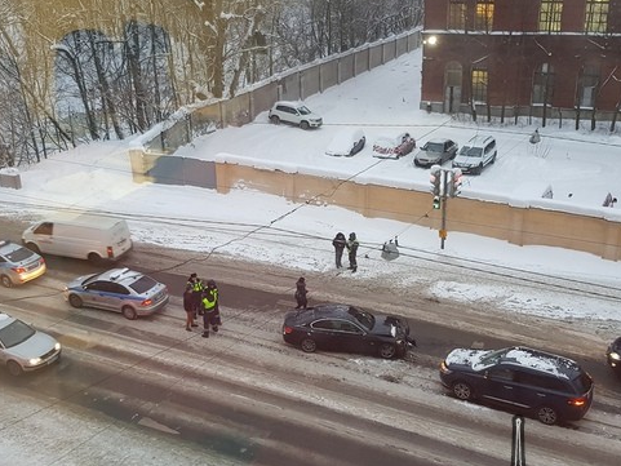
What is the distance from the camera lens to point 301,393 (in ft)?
62.0

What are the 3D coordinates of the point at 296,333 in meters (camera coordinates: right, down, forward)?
(-0.38, 2.68, 20.81)

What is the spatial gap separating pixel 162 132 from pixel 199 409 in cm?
2118

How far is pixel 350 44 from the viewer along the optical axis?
6496cm

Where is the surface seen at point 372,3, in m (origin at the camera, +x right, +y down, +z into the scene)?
(5.24, -19.47, 67.02)

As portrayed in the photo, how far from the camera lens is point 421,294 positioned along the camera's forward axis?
24.4 meters

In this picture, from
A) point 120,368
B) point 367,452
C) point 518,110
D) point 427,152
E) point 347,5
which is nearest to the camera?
point 367,452

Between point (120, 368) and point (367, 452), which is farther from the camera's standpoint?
point (120, 368)

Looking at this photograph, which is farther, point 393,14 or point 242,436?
point 393,14

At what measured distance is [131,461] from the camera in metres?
16.5

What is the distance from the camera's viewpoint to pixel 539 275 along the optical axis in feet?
84.4

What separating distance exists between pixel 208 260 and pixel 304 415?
10256mm

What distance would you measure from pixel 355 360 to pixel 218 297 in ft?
18.1

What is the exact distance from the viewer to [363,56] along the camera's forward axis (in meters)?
59.2

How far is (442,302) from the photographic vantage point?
78.3ft

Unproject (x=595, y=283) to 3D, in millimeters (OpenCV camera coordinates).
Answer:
(9014, 1595, 25127)

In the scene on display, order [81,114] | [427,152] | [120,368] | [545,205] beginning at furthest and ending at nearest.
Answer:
1. [81,114]
2. [427,152]
3. [545,205]
4. [120,368]

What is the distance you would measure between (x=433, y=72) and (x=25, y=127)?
24797 millimetres

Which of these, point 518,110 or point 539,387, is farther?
point 518,110

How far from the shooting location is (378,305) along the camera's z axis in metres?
23.6

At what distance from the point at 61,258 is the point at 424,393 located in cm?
1412

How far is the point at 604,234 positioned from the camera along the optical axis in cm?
2632

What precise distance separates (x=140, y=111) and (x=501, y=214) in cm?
2586
